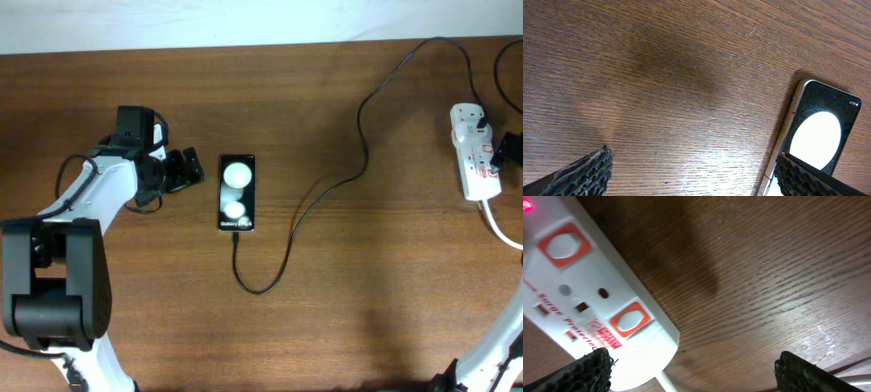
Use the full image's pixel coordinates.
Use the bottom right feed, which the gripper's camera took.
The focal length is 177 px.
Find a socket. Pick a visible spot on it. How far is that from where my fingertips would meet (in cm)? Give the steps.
Where the fingertips would meet: pixel (694, 358), depth ~ 9.5 cm
Socket: pixel (594, 289), depth ~ 10.2 cm
Forward = object depth - fingertip depth = 10.2 - 9.5 = 0.7 cm
Right of the fingertips ~ -5.9 cm
Down from the fingertips ~ -3.7 cm
Distance = sqrt(forward**2 + right**2 + down**2) = sqrt(0.7**2 + (-5.9)**2 + (-3.7)**2) = 7.0 cm
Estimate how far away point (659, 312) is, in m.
0.125
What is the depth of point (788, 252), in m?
0.120
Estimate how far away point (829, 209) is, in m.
0.109
